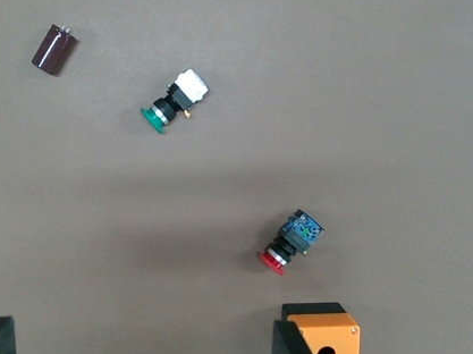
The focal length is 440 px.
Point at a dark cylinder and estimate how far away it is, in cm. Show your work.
Pixel: (55, 48)
Endpoints: (44, 70), (66, 29)
Apparent size = √((66 - 44)² + (70 - 29)²) = 47 px
Real size ≈ 5.3 cm
Distance from the camera = focal length · real size / apparent size = 440 · 5.3 / 47 = 49.6 cm
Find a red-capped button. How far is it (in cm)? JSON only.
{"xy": [292, 241], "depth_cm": 52.4}
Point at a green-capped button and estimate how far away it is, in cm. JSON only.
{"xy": [174, 102], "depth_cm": 50.5}
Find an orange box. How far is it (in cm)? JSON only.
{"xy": [327, 340], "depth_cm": 50.8}
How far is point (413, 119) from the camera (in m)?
0.530
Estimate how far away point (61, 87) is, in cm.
52.6
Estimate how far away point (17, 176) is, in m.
0.543
